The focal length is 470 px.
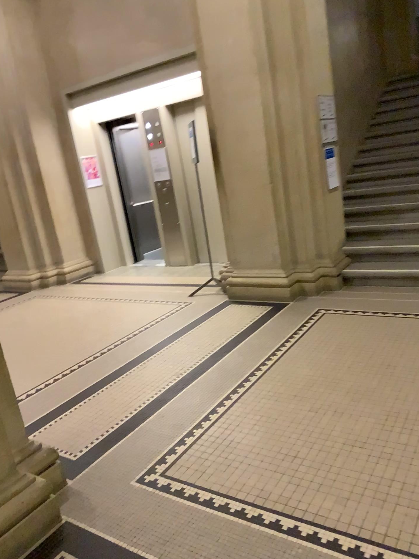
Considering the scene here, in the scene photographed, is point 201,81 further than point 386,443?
Yes

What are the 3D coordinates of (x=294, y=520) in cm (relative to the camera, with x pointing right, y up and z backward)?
(33, -95, -185)

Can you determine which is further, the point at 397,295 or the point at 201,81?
the point at 201,81

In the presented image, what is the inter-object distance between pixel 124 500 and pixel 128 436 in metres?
0.52

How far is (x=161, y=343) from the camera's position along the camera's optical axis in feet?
12.9

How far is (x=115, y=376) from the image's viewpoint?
3.43m

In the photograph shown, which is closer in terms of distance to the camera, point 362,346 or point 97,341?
point 362,346

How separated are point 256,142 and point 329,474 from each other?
3046mm

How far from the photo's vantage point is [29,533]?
1.94 meters

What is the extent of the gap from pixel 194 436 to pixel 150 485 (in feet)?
1.32

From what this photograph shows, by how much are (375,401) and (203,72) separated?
11.3ft

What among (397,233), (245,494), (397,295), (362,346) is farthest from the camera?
(397,233)

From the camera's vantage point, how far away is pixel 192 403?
2.87 m

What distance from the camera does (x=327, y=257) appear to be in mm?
4697

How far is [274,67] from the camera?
13.8 feet

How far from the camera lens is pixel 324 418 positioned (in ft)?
8.17

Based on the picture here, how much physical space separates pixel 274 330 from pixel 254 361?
552 millimetres

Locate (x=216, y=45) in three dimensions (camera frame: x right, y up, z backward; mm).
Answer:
(67, 2120, -4228)

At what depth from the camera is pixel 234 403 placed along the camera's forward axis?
2797 millimetres

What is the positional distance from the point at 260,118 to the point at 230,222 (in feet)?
3.44

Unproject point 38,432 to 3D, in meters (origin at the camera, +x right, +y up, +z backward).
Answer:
(-1.02, -0.91, -2.81)

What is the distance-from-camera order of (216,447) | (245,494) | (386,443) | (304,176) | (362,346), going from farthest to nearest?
(304,176)
(362,346)
(216,447)
(386,443)
(245,494)

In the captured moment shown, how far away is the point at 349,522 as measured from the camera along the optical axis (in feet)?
5.91
